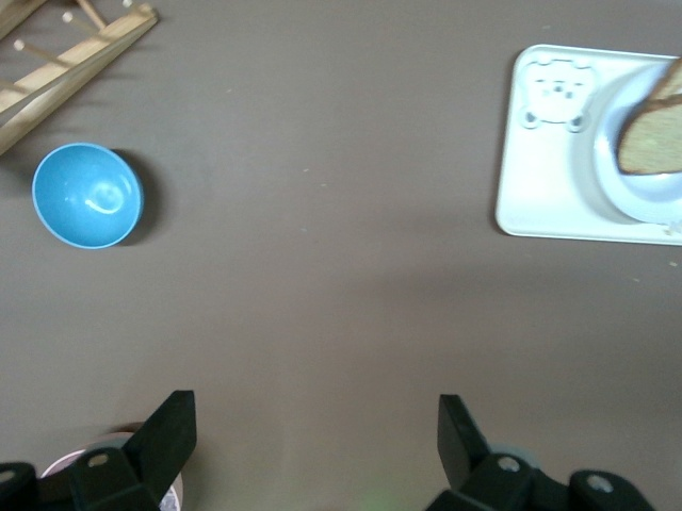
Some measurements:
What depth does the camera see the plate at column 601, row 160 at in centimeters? about 60.8 cm
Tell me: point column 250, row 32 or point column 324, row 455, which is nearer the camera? point column 250, row 32
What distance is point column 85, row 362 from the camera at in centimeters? about 62.2 cm
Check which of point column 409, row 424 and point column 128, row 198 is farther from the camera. point column 409, row 424
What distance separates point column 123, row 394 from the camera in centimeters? about 63.4 cm
